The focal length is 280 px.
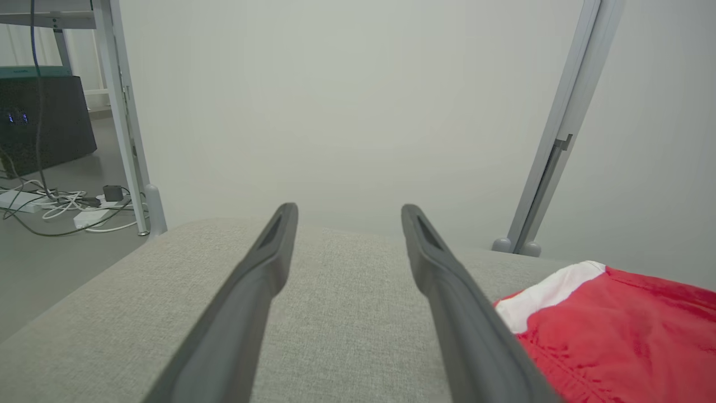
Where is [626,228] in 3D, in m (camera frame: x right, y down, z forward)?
(0.625, 0.082, 0.618)

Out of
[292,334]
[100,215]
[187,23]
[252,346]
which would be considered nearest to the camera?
[252,346]

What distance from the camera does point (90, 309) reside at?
24.7 cm

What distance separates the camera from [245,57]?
0.62m

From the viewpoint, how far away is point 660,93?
1.664ft

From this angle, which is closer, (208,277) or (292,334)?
(292,334)

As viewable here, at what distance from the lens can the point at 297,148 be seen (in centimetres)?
67.8

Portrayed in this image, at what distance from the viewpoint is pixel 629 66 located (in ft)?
1.64

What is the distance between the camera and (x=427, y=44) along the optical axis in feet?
1.79

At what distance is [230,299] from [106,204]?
5.002 ft

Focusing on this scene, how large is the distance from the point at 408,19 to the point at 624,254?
2.441ft

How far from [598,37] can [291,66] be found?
2.004ft

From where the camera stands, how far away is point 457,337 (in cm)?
6.1

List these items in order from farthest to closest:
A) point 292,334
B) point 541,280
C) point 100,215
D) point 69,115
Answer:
1. point 69,115
2. point 100,215
3. point 541,280
4. point 292,334

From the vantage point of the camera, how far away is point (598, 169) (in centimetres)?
58.2

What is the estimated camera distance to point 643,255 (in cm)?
63.4

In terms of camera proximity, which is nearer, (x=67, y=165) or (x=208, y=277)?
(x=208, y=277)

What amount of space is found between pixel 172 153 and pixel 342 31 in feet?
1.85

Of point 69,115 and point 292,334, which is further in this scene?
point 69,115

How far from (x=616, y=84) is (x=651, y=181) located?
0.23 meters

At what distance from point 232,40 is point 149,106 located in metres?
0.31

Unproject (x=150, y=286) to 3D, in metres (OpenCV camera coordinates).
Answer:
(-0.216, 0.098, 0.279)

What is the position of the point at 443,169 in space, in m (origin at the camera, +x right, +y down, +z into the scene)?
(0.199, -0.053, 0.637)
